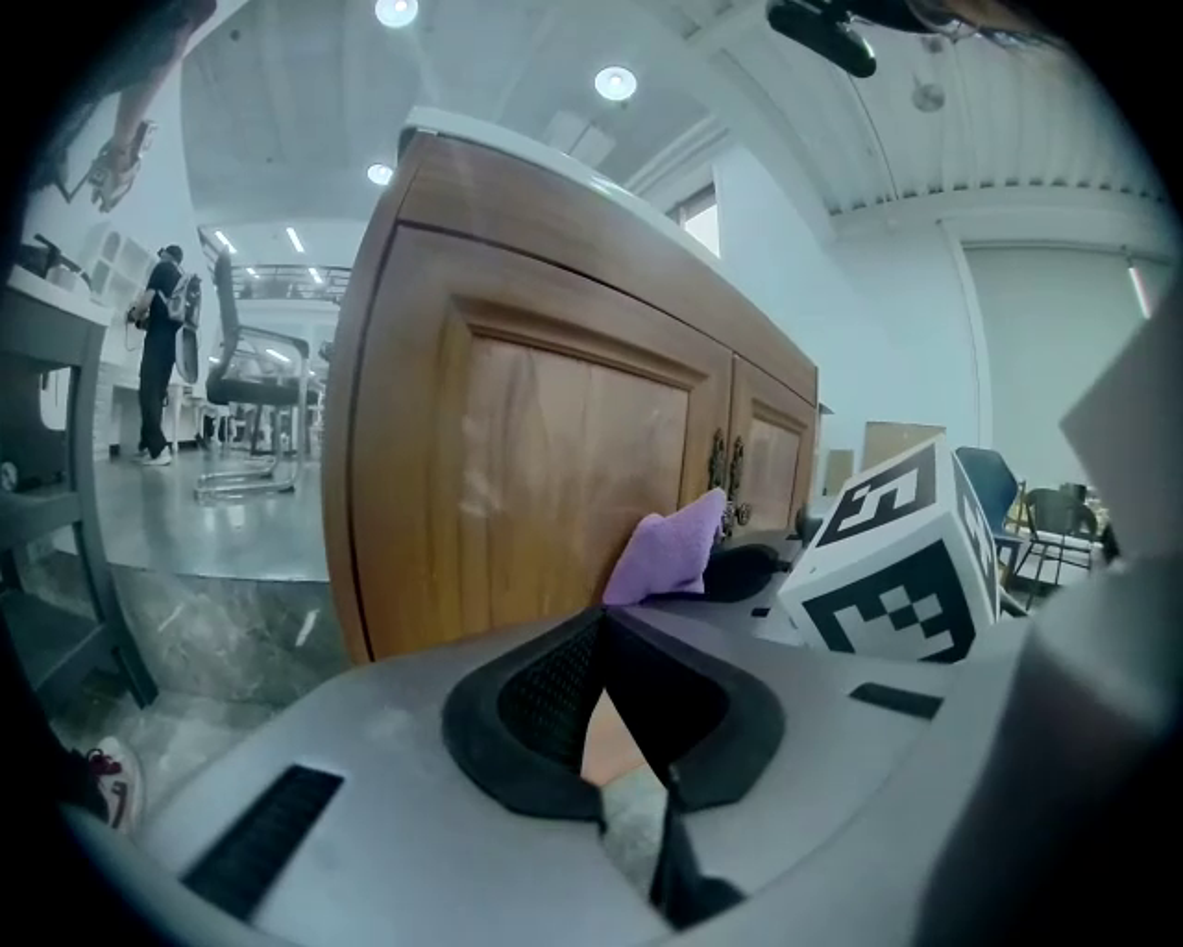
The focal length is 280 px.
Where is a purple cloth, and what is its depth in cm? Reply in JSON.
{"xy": [668, 550], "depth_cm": 17.0}
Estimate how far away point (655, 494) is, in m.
0.215
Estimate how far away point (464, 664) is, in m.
0.064
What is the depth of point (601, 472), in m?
0.186
